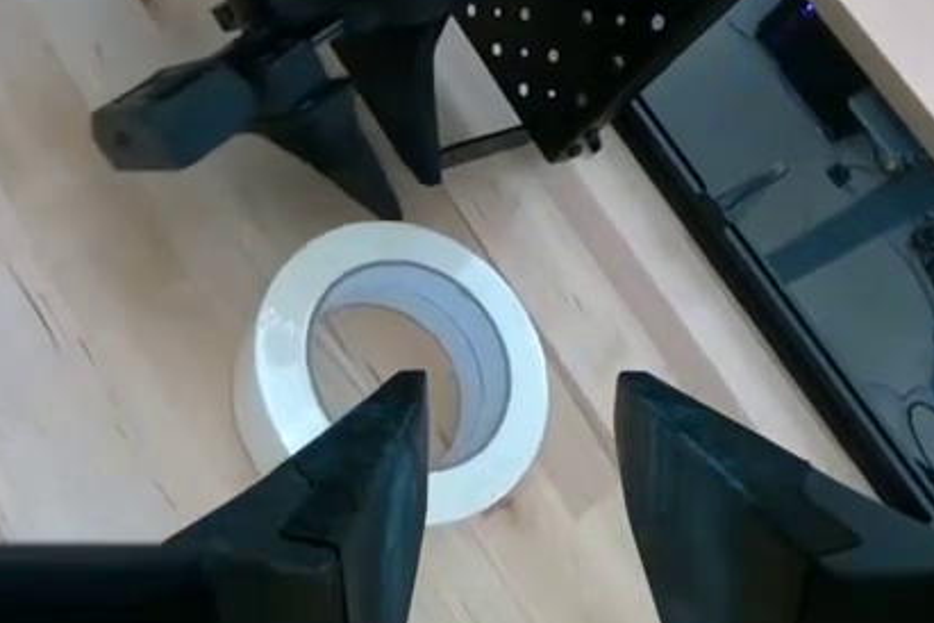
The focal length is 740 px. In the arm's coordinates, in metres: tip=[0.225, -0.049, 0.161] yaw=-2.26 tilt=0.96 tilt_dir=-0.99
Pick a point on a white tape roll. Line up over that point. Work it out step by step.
White tape roll: at (271, 362)
Where the gripper would land: (284, 565)
Error right in the image ≈ -0.019 m
Error up in the image ≈ 0.057 m
Image right, in the arm's axes = (cos(yaw), sin(yaw)) = (cos(-2.26), sin(-2.26)) = (-0.636, -0.772)
Image up, in the arm's axes = (-sin(yaw), cos(yaw)) = (0.772, -0.636)
Move = error right × image right + error up × image up = -0.019 × (-0.636, -0.772) + 0.057 × (0.772, -0.636) = (0.056, -0.022) m
Goal = tip + move = (0.225, -0.049) + (0.056, -0.022) = (0.281, -0.071) m
Distance to move = √(0.056² + (-0.022)²) = 0.060 m
Lined up to begin with (within 0.02 m)? 0.060 ≥ 0.02, so no
